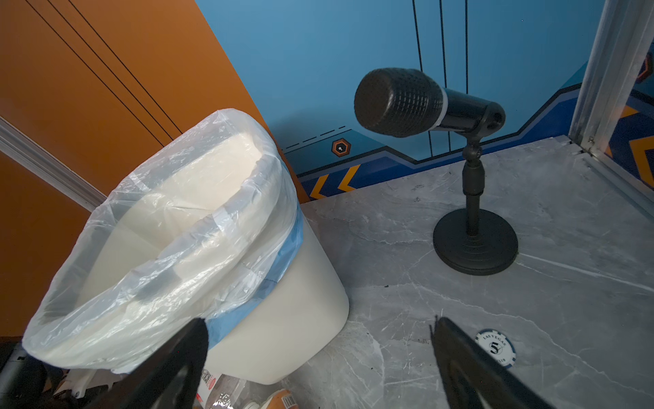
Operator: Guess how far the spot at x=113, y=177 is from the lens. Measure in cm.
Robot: It's 65.4 cm away.
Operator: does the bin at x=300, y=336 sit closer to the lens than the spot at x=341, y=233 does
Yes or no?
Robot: Yes.
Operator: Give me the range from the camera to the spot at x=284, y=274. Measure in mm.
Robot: I'd say 235 mm.
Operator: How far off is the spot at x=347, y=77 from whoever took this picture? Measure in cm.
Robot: I'd say 43.2 cm.
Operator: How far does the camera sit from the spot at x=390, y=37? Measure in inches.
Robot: That's 15.2 in.
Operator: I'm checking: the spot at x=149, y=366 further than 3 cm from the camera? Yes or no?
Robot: Yes.
